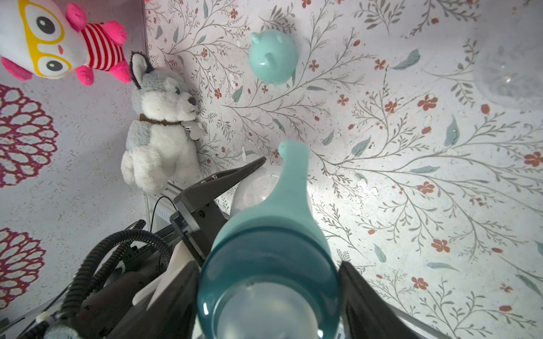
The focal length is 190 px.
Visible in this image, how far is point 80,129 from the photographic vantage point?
467mm

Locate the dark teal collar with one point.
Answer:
[264, 258]

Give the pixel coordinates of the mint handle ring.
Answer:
(293,182)

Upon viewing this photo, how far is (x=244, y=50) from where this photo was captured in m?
0.323

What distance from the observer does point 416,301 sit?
0.900ft

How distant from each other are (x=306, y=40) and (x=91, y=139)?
1.867 feet

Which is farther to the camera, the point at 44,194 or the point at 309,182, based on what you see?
the point at 44,194

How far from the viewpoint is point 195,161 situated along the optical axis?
0.428 metres

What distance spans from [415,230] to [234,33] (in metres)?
0.396

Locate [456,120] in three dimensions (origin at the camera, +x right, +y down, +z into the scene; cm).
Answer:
(20.6, -4.7, 20.9)

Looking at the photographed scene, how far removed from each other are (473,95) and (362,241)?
8.38 inches

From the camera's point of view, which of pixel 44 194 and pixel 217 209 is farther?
pixel 44 194

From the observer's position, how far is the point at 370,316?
2.67 inches

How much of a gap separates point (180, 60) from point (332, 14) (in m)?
0.320

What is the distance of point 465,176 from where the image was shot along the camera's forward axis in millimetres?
216

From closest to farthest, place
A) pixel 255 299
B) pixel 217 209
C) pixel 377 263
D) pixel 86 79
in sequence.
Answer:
pixel 255 299 → pixel 217 209 → pixel 377 263 → pixel 86 79

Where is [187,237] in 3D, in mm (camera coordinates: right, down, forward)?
(-76, 61, 175)

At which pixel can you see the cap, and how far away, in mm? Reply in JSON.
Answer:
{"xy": [273, 55], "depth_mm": 252}

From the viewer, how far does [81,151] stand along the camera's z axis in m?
0.479

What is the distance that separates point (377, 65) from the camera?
0.766 ft
